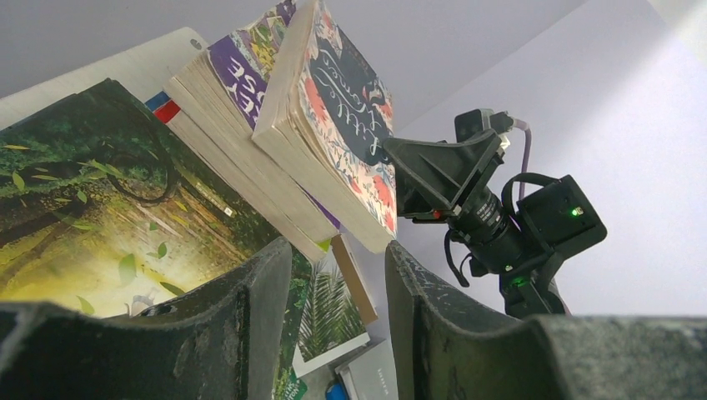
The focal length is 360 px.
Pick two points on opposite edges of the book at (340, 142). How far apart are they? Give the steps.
True span ≈ 14.1 cm
Edge pixels: (277, 57), (396, 217)
Apparent span = sqrt((396 - 277)^2 + (217 - 57)^2) = 199 px
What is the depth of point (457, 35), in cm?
68.8
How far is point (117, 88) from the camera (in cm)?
16.9
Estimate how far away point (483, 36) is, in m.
0.722
